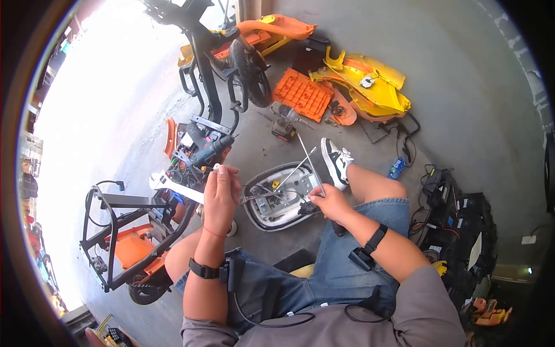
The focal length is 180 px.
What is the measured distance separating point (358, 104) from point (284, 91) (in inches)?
17.14

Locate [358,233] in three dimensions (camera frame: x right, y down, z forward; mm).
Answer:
(162, 140, 377)

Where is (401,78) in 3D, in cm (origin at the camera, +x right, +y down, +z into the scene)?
(61.2, -51.7, 72.4)

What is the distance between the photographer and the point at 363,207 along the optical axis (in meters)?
0.472

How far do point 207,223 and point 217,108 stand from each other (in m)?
0.527

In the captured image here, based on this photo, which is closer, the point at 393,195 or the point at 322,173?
the point at 393,195

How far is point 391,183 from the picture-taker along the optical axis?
1.496 feet

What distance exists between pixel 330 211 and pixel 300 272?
0.921 feet

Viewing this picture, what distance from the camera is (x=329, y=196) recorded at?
44.2 cm

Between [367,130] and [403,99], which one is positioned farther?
[367,130]

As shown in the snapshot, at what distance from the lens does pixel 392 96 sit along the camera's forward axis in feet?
2.541

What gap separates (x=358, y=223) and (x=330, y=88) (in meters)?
0.920

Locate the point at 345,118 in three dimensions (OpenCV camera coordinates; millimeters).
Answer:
(334, -323, 983)

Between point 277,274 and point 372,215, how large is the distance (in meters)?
0.313

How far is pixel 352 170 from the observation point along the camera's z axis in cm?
77.6

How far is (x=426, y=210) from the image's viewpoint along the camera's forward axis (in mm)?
1009

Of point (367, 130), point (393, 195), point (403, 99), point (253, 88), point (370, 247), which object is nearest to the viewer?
point (370, 247)

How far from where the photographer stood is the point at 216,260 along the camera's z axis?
0.911ft

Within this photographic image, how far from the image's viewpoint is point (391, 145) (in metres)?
1.081

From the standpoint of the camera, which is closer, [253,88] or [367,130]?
[253,88]

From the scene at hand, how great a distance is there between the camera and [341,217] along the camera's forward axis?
406mm

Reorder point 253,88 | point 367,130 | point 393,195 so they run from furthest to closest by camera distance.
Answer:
point 367,130 > point 253,88 > point 393,195

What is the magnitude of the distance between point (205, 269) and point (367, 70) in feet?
3.743
